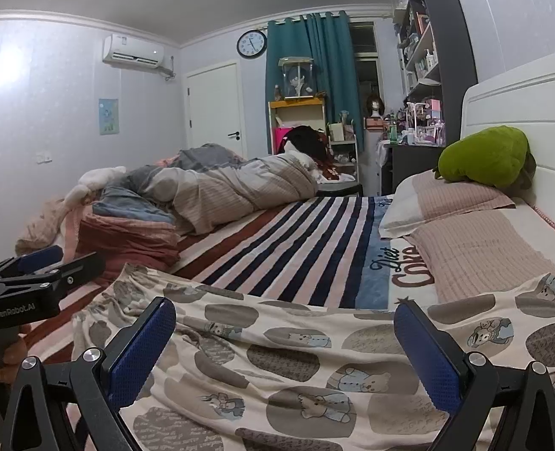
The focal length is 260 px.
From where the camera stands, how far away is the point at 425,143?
4.309ft

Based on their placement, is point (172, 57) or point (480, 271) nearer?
point (480, 271)

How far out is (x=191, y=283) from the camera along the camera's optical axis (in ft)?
1.843

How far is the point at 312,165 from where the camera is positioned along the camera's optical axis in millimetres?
2068

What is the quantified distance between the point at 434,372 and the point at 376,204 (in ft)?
3.921

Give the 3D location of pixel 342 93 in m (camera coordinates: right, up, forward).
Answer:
(0.720, 1.485, 2.616)

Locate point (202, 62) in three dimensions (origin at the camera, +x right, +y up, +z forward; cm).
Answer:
(-108.1, 232.0, 309.0)

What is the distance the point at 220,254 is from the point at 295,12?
126.36 inches

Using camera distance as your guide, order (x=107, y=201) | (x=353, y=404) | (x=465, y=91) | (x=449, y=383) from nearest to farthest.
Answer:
(x=449, y=383) → (x=353, y=404) → (x=107, y=201) → (x=465, y=91)

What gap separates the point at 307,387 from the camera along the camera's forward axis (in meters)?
0.279

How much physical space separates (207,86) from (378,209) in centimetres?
315.0

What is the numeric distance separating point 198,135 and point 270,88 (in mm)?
1276

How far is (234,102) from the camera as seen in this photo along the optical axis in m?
3.169

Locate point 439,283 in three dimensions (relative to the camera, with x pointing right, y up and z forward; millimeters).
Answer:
(322, -116, 440)

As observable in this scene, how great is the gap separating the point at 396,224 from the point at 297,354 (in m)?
0.577

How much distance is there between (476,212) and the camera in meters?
0.578

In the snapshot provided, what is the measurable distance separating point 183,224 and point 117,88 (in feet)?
8.253

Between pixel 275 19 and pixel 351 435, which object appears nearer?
pixel 351 435

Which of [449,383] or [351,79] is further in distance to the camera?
[351,79]

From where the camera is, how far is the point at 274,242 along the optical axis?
0.855 m

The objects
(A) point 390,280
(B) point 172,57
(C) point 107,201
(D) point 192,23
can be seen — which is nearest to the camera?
(A) point 390,280

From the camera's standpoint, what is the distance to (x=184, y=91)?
10.893 ft

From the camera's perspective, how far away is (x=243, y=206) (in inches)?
42.56
